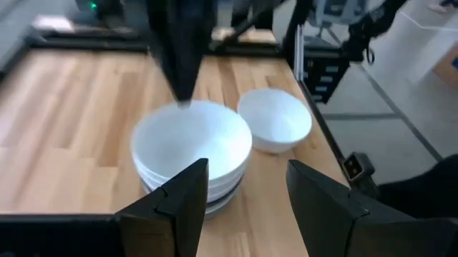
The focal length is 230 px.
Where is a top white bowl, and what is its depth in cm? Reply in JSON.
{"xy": [183, 134], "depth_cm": 35.5}
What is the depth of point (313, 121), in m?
0.565
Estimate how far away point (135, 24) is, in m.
0.168
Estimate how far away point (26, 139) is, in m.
0.422
